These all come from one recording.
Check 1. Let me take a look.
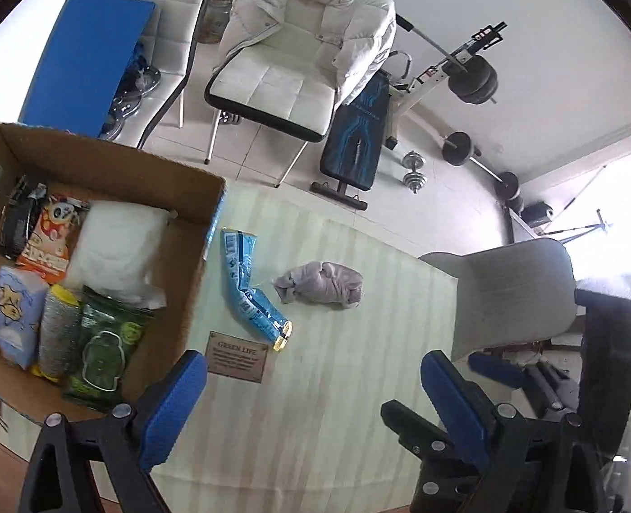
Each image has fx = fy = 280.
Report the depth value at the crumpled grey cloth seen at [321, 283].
377 mm

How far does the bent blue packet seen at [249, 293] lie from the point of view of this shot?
341 mm

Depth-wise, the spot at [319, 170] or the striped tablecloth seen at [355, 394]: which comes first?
the striped tablecloth seen at [355, 394]

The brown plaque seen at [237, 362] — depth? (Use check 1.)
333 mm

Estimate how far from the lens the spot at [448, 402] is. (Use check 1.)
81 mm

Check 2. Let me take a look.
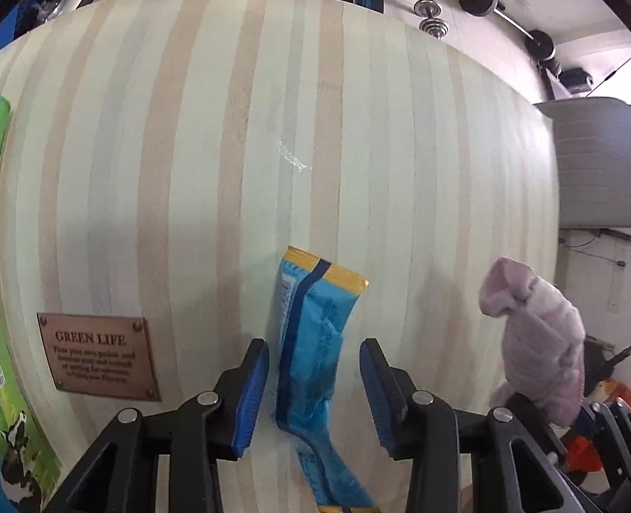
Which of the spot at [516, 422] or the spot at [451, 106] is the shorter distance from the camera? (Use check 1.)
the spot at [516, 422]

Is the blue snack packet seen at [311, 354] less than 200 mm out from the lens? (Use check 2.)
yes

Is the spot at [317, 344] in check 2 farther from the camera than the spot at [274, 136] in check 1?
no

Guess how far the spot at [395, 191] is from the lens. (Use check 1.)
1594 mm

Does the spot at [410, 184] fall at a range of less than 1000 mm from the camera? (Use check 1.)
no

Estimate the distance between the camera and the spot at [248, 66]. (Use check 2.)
123 mm

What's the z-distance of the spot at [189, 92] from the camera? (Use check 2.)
115 mm

